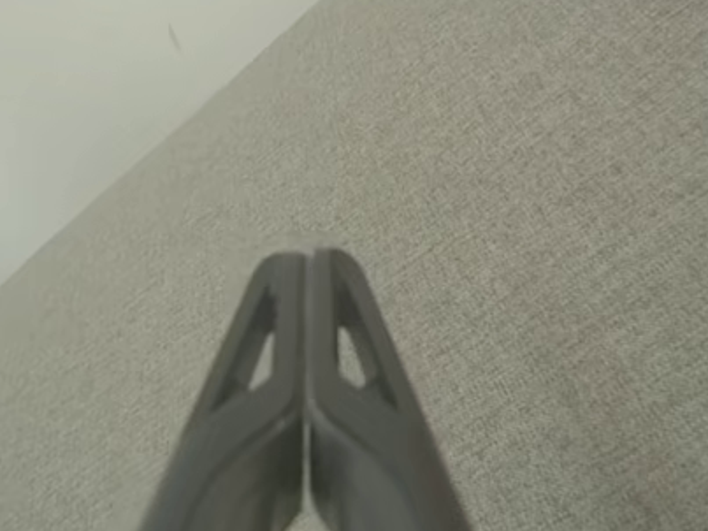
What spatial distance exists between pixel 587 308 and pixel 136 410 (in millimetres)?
165

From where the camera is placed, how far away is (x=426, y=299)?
239 mm

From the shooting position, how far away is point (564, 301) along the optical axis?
20.8 centimetres

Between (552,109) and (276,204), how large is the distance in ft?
0.374

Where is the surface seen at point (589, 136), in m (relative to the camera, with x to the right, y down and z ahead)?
(0.064, -0.036, 0.237)

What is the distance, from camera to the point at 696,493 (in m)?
0.164

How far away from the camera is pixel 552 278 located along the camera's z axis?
0.706 ft

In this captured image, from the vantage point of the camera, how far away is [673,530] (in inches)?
6.39

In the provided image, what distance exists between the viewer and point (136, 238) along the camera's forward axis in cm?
39.8

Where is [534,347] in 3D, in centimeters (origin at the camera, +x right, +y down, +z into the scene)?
(4.2, 1.9, 20.6)

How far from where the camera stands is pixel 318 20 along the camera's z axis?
0.432m

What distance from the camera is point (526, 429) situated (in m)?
0.195

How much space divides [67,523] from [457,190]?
16.7 cm

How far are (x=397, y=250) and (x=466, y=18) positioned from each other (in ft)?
0.367

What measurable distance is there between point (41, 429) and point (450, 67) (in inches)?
8.15

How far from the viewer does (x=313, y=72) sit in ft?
1.271

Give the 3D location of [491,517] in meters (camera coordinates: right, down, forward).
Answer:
(0.029, 0.054, 0.187)

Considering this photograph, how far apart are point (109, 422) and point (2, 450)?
6.9cm
